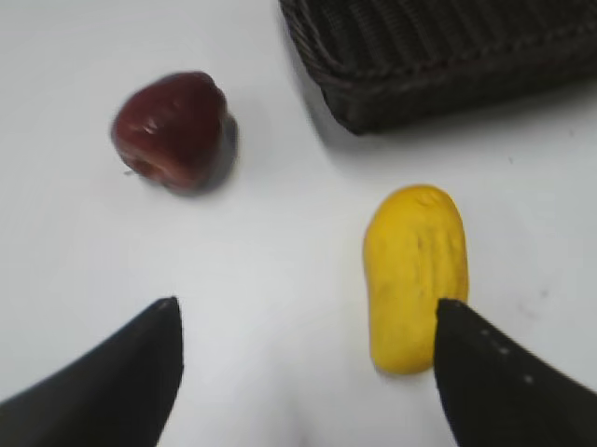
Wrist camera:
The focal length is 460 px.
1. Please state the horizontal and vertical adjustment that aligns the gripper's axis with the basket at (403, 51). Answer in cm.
7.5 centimeters right, 6.3 centimeters up.
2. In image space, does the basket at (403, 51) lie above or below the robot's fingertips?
Above.
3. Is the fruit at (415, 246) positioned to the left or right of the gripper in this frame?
Right.
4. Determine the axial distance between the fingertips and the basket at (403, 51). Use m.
Approx. 0.275 meters.
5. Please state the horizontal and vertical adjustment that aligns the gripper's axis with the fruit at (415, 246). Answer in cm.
6.3 centimeters right, 4.0 centimeters down.
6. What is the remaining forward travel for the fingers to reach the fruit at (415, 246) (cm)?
Approx. 14.0 centimeters.
